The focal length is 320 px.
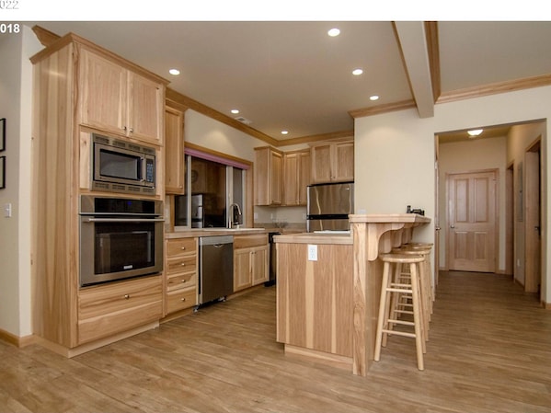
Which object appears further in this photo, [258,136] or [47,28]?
[258,136]

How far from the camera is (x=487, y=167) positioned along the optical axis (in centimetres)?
615

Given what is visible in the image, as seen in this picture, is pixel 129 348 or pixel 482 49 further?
pixel 482 49

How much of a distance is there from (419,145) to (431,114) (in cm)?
41

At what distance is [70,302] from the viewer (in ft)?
7.51

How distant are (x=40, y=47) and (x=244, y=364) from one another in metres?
3.08

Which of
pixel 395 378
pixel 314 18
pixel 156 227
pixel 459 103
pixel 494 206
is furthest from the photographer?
pixel 494 206

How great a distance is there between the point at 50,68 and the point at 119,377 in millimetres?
2374

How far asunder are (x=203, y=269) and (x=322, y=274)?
69.1 inches

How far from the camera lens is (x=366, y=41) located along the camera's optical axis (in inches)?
112

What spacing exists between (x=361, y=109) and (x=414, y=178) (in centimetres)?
123

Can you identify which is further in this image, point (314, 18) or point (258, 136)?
point (258, 136)

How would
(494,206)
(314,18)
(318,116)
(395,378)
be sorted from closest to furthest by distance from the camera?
(395,378) < (314,18) < (318,116) < (494,206)

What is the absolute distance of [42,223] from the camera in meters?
2.53

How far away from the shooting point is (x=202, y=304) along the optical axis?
3724 millimetres

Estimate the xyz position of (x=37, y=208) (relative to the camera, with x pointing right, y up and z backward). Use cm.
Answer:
(-194, -1, -258)

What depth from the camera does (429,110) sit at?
3.99 meters

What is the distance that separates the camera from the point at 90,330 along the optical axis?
239 centimetres

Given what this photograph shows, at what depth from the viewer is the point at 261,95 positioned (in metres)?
4.06

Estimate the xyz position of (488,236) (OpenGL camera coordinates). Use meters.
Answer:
(4.07, -0.58, -6.15)

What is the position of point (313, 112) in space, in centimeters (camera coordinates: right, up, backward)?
(56, 139, -474)

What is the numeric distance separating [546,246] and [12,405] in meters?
4.90

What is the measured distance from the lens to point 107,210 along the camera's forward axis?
2506mm
